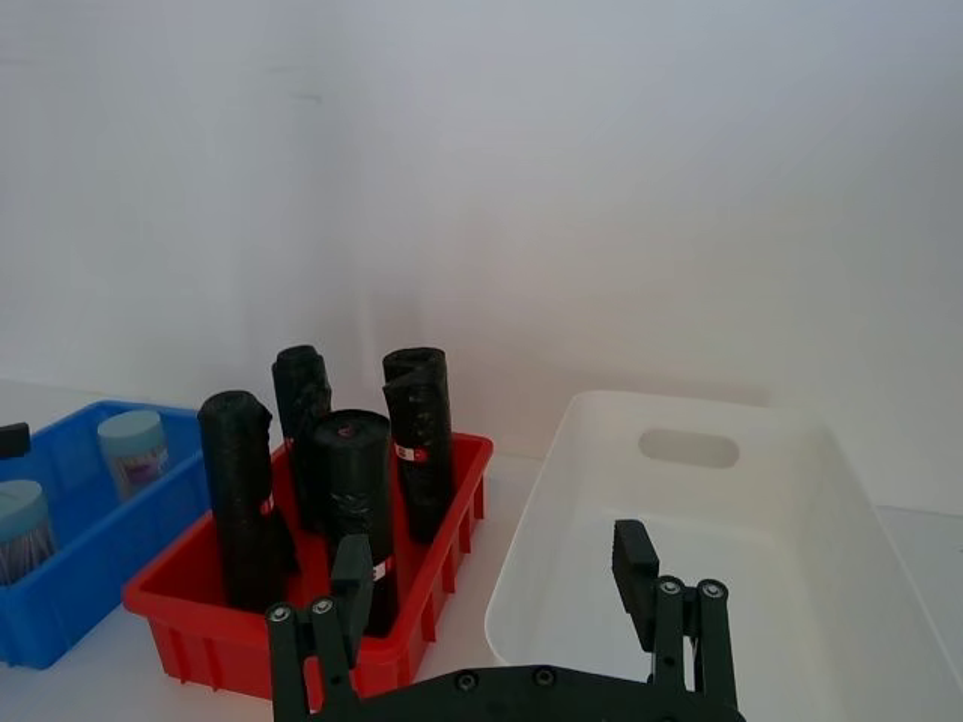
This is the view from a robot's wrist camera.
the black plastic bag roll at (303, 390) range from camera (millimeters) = 450
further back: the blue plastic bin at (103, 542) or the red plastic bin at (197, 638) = blue plastic bin
